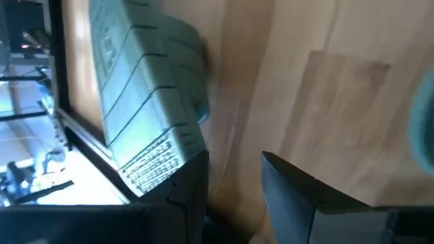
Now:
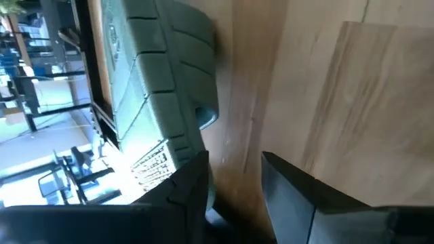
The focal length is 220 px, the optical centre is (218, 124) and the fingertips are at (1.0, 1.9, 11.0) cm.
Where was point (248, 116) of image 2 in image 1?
[231, 122]
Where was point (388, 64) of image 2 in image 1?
[342, 83]
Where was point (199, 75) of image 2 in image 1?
[194, 78]
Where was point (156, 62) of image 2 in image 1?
[160, 63]
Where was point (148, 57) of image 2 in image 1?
[152, 58]
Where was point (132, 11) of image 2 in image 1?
[136, 21]
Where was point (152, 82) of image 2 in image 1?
[158, 78]
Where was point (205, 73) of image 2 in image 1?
[198, 78]
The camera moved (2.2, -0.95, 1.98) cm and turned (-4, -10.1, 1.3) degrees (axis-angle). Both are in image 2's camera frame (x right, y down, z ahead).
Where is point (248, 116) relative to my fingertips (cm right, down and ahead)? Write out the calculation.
Match in image 1: (231, 122)
Lens distortion: small
Without the rotation = (231, 122) rotated by (4, 10.1, -1.3) degrees = (271, 106)
Disparity in x = 271 − 248 = 23 px
Pixels from centre = 271 − 218 = 53 px
Depth = (focal length × move right − pixels from centre × move ahead) ÷ disparity = (220 × 2.2 − 53 × 1.98) ÷ 23 = (484 − 104.94) ÷ 23 = 379.06 ÷ 23 = 16.5 cm
Right of the camera = (x − centre x) × depth ÷ focal length = (248 − 218) × 16.5 ÷ 220 = 2.2 cm
Down from the camera = (y − centre y) × depth ÷ focal length = (116 − 124) × 16.5 ÷ 220 = -0.6 cm
From the fingertips = (right, down, depth) − fingertips = (2.2, -0.6, 16.5) − (1.0, 1.9, 11.0) = (1.2, -2.5, 5.5) cm
If I closed now, would that point be between the fingertips? no
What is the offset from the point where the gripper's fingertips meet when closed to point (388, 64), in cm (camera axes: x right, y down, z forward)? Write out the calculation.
Match in image 1: (342, 83)
Lens distortion: small, but the parallax is too slight for a reliable depth
Estimated depth ≈ 9.7 cm
Right of the camera = (x − centre x) × depth ÷ focal length = (388 − 218) × 9.7 ÷ 220 = 7.5 cm
Down from the camera = (y − centre y) × depth ÷ focal length = (64 − 124) × 9.7 ÷ 220 = -2.6 cm
From the fingertips = (right, down, depth) − fingertips = (7.5, -2.6, 9.7) − (1.0, 1.9, 11.0) = (6.5, -4.5, -1.3) cm
If I closed now, would that point be between the fingertips? no
